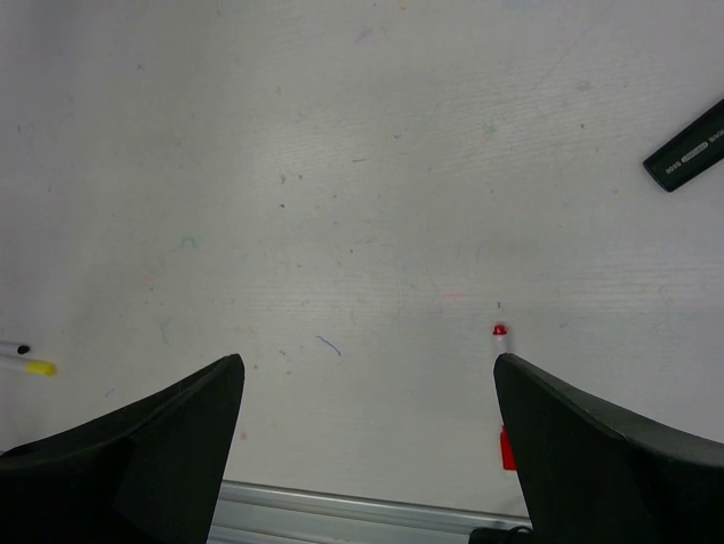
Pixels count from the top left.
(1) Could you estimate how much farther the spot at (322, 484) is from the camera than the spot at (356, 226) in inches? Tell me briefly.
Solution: Around 2 in deeper.
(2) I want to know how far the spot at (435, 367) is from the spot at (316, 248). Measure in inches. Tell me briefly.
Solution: roughly 5 in
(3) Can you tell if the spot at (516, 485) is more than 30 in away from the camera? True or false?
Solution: false
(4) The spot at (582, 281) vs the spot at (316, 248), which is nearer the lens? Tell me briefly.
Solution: The spot at (582, 281) sits closer.
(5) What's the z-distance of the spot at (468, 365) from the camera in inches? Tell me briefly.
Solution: I'd estimate 13 in.
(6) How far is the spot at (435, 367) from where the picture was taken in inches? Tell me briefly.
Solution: The spot at (435, 367) sits about 13 in away.
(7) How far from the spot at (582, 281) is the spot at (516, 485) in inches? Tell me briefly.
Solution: Around 6 in, point to point.
